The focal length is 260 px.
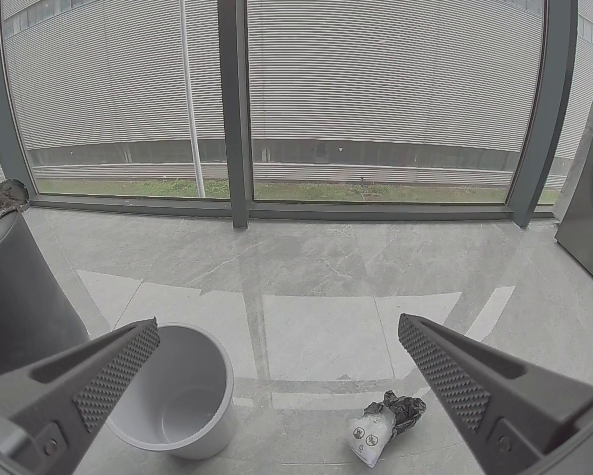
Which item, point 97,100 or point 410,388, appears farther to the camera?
point 97,100

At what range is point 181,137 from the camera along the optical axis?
0.965 meters

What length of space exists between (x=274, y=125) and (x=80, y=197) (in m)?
1.128

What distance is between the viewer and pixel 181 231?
1.013 metres

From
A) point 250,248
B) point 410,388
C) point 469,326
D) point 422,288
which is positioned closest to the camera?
point 410,388

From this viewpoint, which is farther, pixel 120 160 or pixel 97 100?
pixel 120 160

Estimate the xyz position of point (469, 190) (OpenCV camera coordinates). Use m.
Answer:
(0.870, -0.204, 1.139)

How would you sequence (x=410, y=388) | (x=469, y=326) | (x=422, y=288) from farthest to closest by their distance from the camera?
1. (x=422, y=288)
2. (x=469, y=326)
3. (x=410, y=388)

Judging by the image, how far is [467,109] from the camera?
90.8cm

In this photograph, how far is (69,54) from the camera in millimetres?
683

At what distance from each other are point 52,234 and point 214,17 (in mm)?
1203

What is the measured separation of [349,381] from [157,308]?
557 millimetres

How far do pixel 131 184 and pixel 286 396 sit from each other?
1133mm

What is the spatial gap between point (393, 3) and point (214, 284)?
3.867 ft

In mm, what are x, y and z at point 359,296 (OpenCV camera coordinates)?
(188, 178, 773)

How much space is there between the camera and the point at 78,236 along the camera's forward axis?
0.921m

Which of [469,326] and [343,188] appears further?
[343,188]

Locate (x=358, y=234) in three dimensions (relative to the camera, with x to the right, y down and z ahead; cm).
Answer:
(25.1, -0.8, 103.3)

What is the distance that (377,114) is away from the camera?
926 mm

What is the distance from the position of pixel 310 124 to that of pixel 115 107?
2.834 feet

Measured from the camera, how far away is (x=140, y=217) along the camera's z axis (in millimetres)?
1072

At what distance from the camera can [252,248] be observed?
0.951m

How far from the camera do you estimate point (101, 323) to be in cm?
62.1
